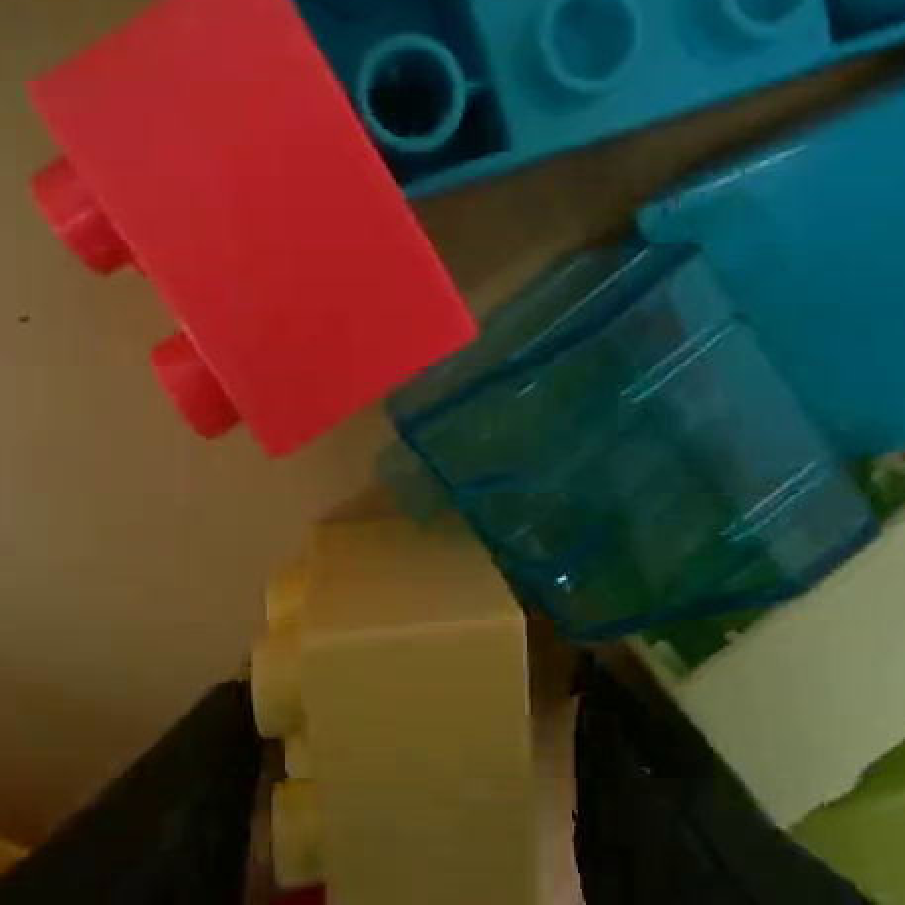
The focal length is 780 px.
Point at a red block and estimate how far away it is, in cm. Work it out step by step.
Pixel: (258, 193)
Edge pixels: (118, 27), (357, 410)
Size in the image = sqrt((357 - 118)^2 + (410 - 27)^2) = 451 px
Real size: about 3.1 cm
Distance from the camera = focal length * real size / size in the image = 780 * 3.1 / 451 = 5.4 cm
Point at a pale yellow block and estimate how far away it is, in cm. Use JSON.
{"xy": [414, 749], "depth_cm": 6.4}
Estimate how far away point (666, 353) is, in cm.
6.9
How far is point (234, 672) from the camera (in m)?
0.095
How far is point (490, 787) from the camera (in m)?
0.065
